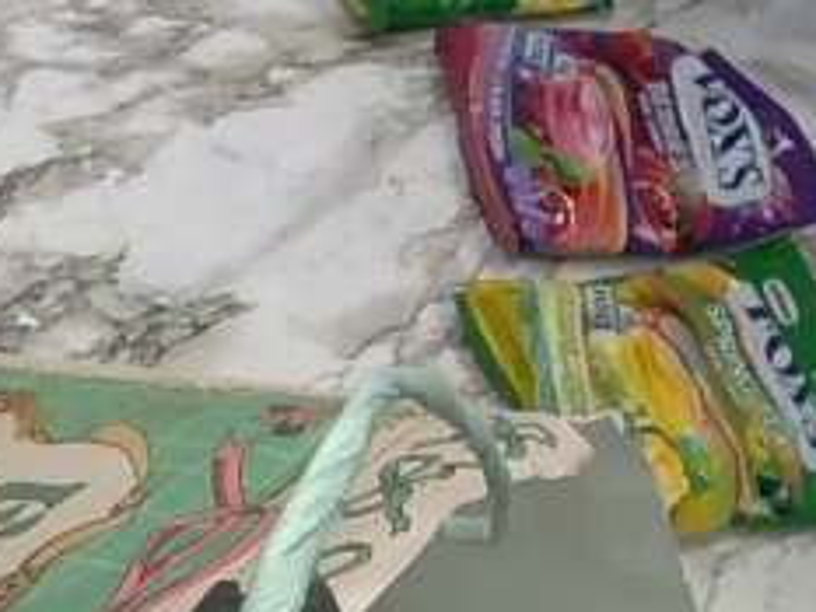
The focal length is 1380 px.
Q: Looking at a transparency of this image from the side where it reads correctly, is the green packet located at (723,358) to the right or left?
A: right
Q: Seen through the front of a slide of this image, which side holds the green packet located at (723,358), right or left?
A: right
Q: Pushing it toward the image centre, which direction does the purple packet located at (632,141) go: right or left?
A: left
